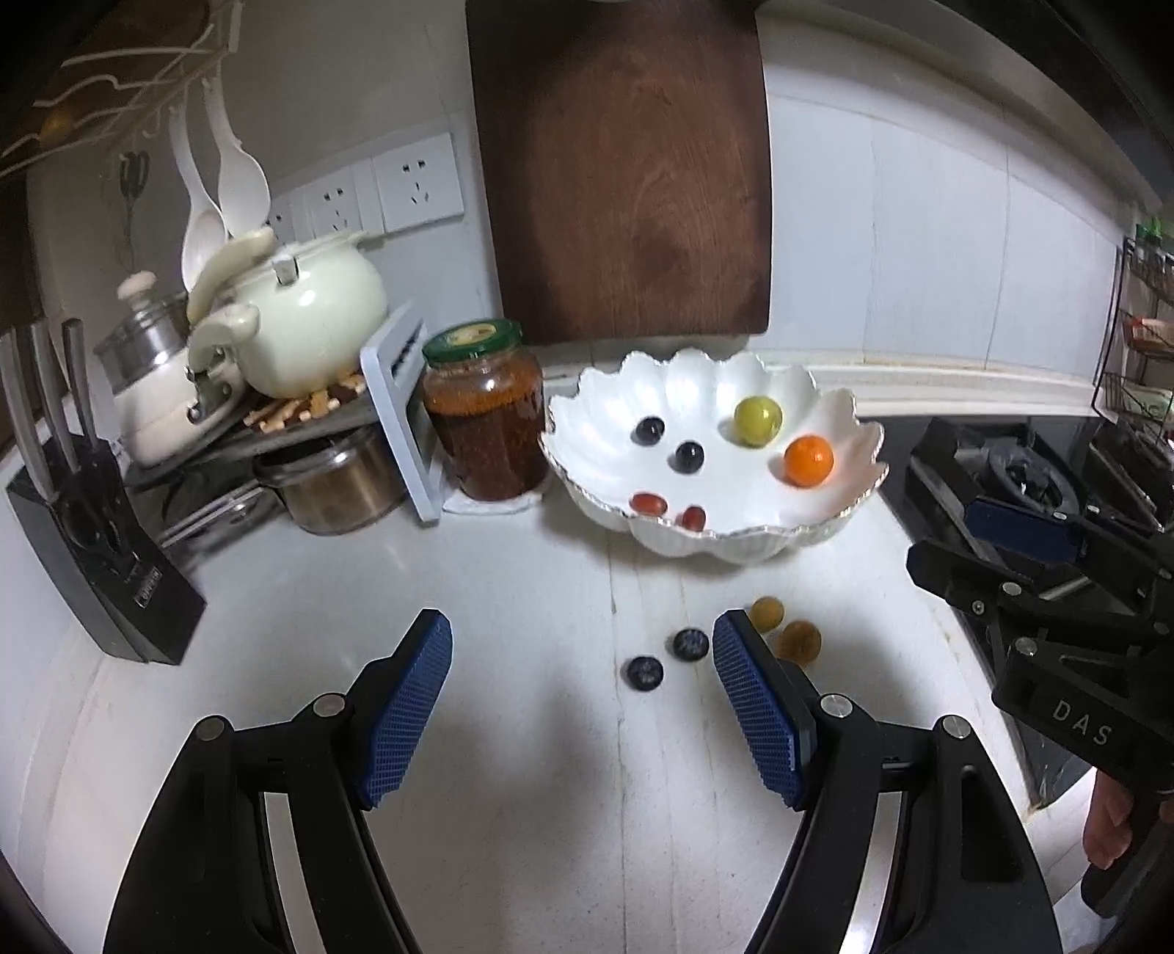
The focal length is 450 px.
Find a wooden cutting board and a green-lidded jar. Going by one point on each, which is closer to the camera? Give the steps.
Wooden cutting board: pixel (621, 120), depth ≈ 29.4 cm
Green-lidded jar: pixel (483, 382), depth ≈ 33.0 cm
Comparison: 29.4 < 33.0
Closer to the camera: wooden cutting board
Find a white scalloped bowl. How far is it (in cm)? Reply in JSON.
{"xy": [756, 514], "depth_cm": 34.2}
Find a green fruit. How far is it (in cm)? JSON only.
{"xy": [756, 415], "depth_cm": 38.9}
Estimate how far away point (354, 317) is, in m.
0.321
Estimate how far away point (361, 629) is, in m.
0.305
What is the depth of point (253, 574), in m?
0.362
